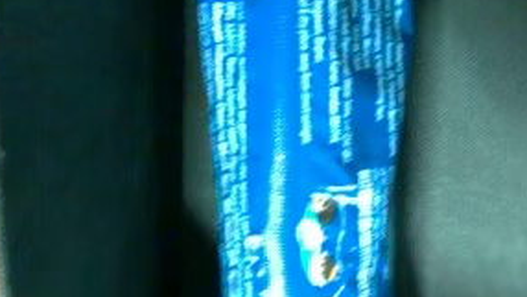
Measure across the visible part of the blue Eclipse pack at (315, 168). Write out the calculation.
Actual size ~ 3.9 cm
Edge pixels: (216, 170), (393, 168)
Apparent size = sqrt((393 - 216)**2 + (170 - 168)**2) = 177 px
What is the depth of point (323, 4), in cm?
11.9
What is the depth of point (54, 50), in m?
0.116
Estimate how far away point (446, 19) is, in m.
0.154
